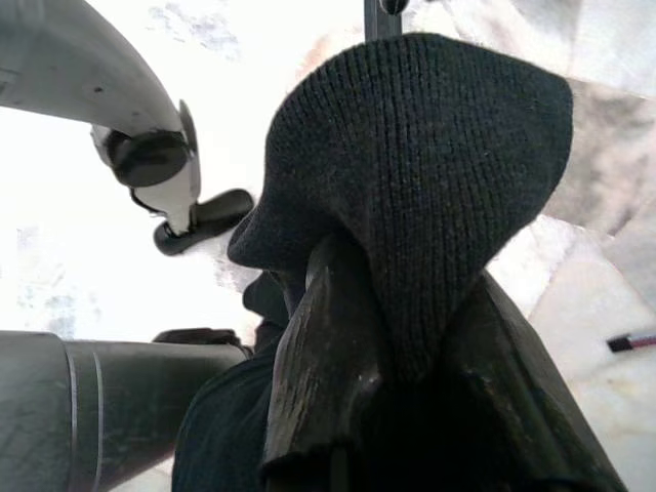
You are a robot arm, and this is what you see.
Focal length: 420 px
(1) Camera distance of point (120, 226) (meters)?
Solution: roughly 0.729m
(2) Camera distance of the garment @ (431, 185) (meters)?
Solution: roughly 0.057m
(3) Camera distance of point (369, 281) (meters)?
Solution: roughly 0.063m
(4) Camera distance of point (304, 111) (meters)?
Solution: roughly 0.066m
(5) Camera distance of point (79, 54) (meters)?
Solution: roughly 0.272m
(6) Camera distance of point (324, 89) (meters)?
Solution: roughly 0.064m
